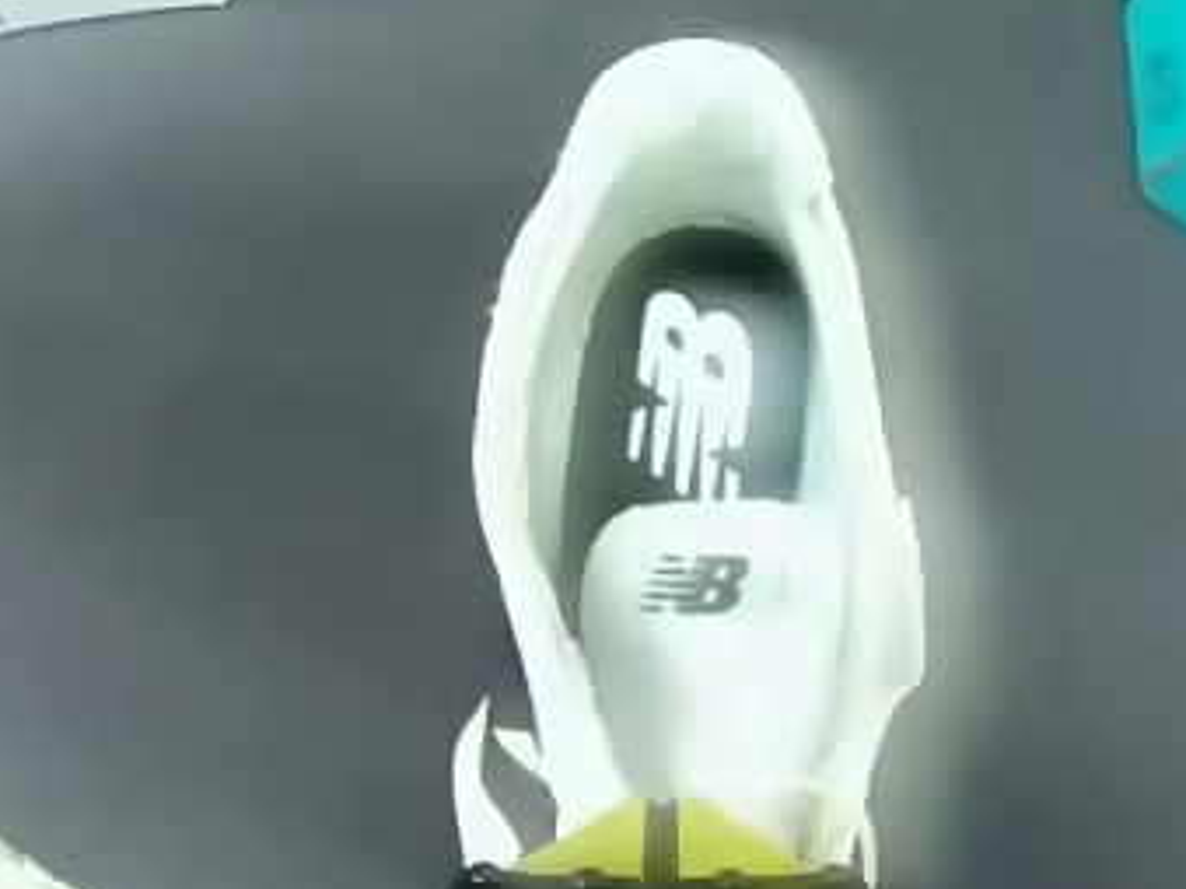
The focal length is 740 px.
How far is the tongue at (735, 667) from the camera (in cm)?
13.7
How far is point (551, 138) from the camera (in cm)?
22.7
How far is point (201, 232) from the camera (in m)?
0.215
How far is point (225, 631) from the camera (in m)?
0.211
